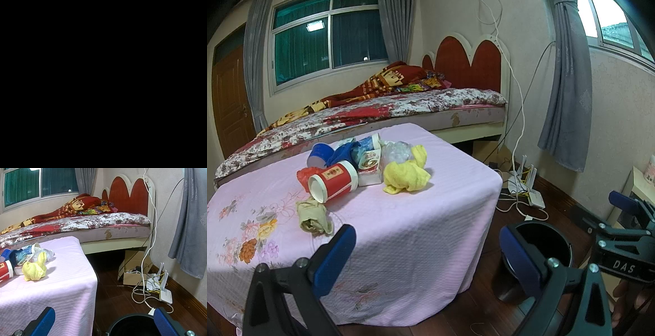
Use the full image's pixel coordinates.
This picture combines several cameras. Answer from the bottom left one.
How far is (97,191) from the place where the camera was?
2166 mm

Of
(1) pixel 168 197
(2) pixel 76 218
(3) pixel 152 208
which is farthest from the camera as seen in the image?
(2) pixel 76 218

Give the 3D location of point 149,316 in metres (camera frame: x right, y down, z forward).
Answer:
(0.184, 0.251, 0.391)

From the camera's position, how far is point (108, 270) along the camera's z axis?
1204mm

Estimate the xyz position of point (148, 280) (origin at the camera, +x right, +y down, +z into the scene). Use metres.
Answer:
(0.396, 0.240, 0.967)

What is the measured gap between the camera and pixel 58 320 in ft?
1.000

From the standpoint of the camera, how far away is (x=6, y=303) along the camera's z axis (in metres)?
0.231

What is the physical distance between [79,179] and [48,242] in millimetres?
1806

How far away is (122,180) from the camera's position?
54.06 inches

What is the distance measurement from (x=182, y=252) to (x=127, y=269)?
0.609m

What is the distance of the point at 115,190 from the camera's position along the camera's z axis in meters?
1.606

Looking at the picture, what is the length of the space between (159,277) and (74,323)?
931 millimetres

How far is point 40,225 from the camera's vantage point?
101.1 centimetres

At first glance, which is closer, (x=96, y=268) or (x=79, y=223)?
(x=79, y=223)

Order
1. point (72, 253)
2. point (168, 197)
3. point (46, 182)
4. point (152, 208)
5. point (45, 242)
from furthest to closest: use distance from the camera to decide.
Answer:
point (46, 182) → point (152, 208) → point (168, 197) → point (45, 242) → point (72, 253)

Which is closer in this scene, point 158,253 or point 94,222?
point 94,222

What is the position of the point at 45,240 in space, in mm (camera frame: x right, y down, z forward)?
(-408, -98, 768)

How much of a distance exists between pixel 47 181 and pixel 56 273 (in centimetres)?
230.6

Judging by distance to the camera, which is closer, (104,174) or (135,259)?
(135,259)

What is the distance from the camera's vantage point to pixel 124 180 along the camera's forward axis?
1335 millimetres

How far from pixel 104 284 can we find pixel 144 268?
407 mm

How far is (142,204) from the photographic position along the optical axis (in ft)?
3.592

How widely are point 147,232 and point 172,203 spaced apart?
14.95 inches
